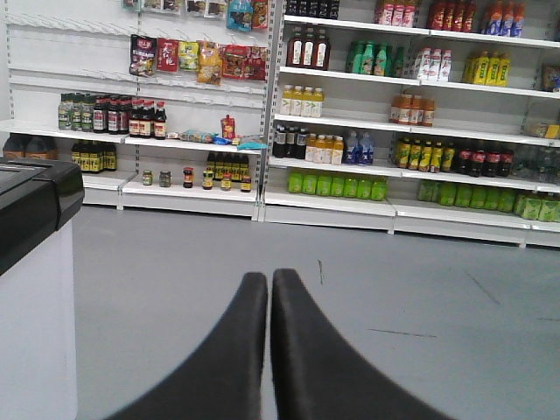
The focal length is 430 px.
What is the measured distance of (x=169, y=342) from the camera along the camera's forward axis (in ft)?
5.08

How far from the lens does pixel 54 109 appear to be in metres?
3.00

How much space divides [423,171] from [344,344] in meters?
2.95

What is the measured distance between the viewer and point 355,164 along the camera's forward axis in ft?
9.38

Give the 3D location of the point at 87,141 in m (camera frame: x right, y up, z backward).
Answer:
(-1.225, 0.336, -2.906)

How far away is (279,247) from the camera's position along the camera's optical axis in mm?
2459

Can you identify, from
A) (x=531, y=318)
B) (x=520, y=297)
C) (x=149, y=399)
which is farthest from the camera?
(x=520, y=297)

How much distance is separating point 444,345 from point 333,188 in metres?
1.43

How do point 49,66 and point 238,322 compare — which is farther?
point 49,66

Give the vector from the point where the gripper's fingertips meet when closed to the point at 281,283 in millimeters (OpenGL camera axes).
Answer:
(2, 5, 4)

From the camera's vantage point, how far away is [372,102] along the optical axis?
2.98 m

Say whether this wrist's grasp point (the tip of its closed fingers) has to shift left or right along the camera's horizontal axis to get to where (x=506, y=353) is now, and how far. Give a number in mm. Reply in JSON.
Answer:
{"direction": "right", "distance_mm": 914}

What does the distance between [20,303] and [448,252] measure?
2504 mm

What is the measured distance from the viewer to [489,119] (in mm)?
2908

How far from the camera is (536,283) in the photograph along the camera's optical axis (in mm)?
2347

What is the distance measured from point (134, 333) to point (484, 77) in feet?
8.13

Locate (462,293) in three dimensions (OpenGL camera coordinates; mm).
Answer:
(940, -503, -2148)

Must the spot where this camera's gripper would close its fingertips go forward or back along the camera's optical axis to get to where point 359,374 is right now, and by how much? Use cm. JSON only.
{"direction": "back", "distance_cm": 4.6}

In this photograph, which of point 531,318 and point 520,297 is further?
point 520,297

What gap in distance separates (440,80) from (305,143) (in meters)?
0.91

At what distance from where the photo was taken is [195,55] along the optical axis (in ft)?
9.39

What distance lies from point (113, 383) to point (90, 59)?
226.8cm

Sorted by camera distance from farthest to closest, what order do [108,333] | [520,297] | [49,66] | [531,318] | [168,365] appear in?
[49,66] → [520,297] → [531,318] → [108,333] → [168,365]

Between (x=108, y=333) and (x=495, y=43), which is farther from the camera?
(x=495, y=43)

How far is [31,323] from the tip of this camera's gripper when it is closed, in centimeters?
64.0

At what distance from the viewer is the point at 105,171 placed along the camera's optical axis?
9.952 feet

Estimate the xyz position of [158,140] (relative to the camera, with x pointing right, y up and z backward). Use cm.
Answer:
(-71.4, 32.5, -274.9)
